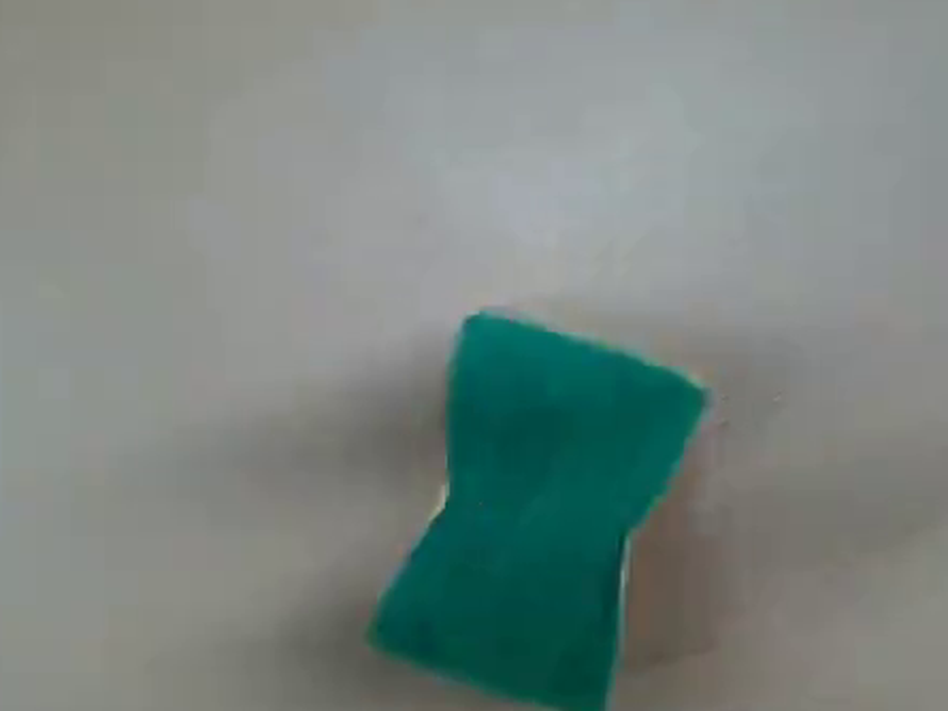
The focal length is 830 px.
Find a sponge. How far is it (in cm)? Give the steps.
Position in the image: (569, 431)
Opposite edges: (479, 686), (590, 342)
Size in pixels = sqrt((590 - 479)^2 + (686 - 342)^2) = 361 px
Physical size: about 10.2 cm
Distance = focal length * physical size / size in pixels = 830 * 10.2 / 361 = 23.5 cm
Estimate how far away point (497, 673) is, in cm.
23.4
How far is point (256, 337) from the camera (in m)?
0.25
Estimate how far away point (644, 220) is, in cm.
24.1
